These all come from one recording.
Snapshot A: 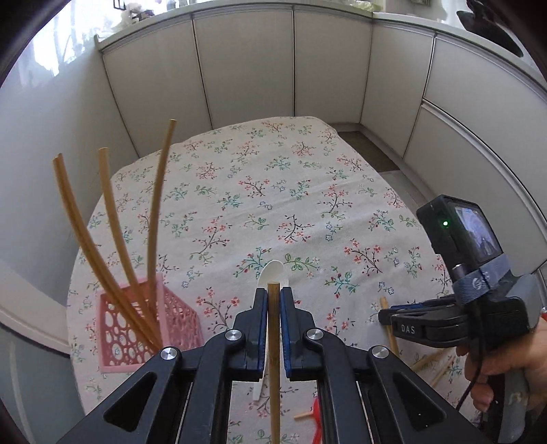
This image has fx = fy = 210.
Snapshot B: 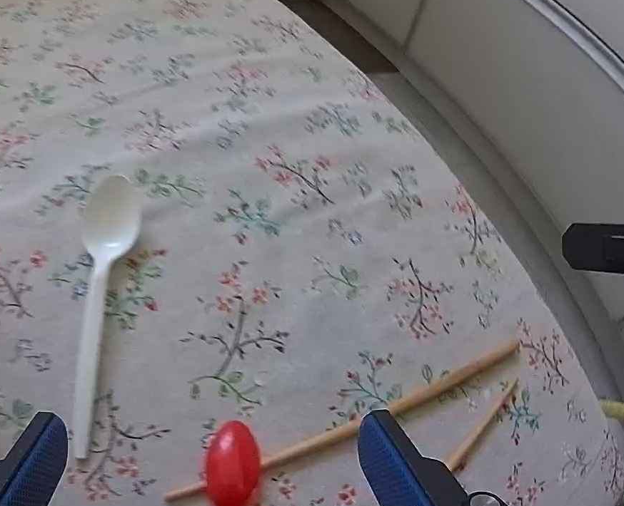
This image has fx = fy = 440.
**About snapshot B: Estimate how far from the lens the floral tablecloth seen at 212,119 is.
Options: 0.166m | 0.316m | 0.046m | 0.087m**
0.316m

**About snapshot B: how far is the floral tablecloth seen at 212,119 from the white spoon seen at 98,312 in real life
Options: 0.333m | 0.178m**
0.178m

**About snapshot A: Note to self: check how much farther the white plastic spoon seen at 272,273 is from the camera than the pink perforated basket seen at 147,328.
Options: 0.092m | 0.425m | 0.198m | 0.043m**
0.092m

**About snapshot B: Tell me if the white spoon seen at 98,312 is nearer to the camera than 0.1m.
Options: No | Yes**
No

